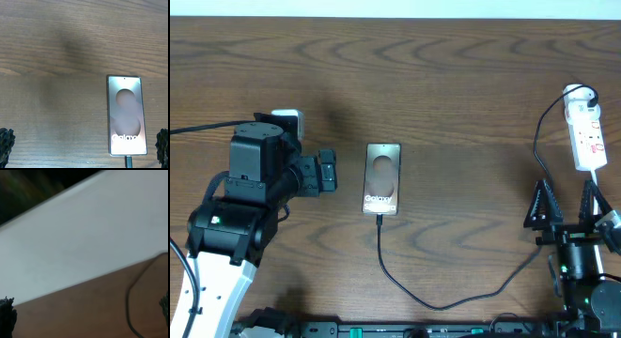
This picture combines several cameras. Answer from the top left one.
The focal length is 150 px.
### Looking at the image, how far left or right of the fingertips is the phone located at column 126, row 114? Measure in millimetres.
86 millimetres to the right.

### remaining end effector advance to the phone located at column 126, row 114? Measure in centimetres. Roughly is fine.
19 centimetres.

